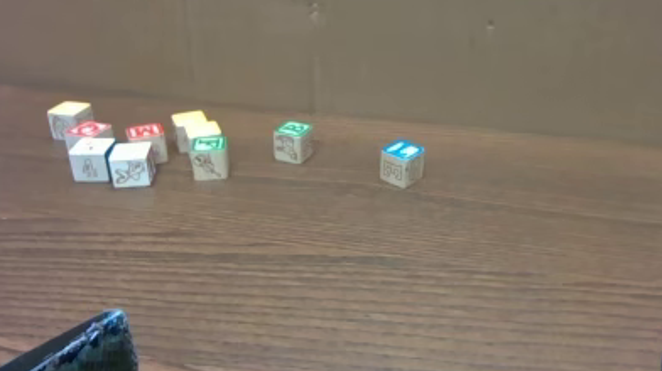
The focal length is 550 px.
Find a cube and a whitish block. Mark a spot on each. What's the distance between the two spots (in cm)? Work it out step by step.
Cube: pixel (402, 154), depth ~ 49.2 cm
Whitish block: pixel (90, 152), depth ~ 47.3 cm
Gap across the image ~ 27.2 cm
Depth gap = 49.2 - 47.3 = 1.9 cm
Distance = sqrt(gap across the image**2 + depth gap**2) = sqrt(27.2**2 + 1.9**2) = 27.3 cm
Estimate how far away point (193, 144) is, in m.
0.492
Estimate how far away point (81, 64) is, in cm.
67.1
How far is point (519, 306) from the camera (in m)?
0.368
